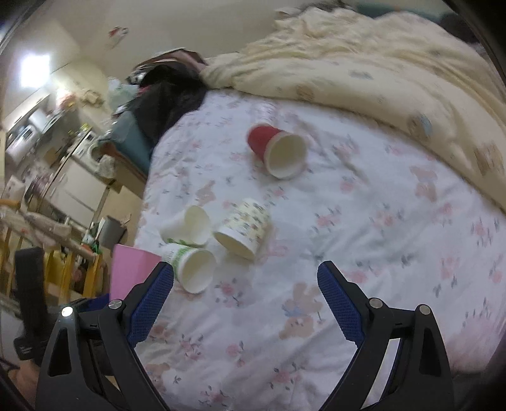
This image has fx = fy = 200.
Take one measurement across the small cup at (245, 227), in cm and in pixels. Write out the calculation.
Actual size ≈ 5.8 cm
Edges: (230, 215), (261, 240)
Apparent size = √((261 - 230)² + (240 - 215)²) = 40 px
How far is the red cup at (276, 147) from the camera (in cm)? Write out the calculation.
Actual size ≈ 7.6 cm
Edges: (268, 172), (283, 130)
Apparent size = √((283 - 268)² + (172 - 130)²) = 45 px
Depth = focal length × actual size / apparent size = 200 × 7.6 / 45 = 33.8 cm
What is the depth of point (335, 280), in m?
0.09
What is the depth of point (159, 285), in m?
0.10
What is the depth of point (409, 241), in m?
0.19
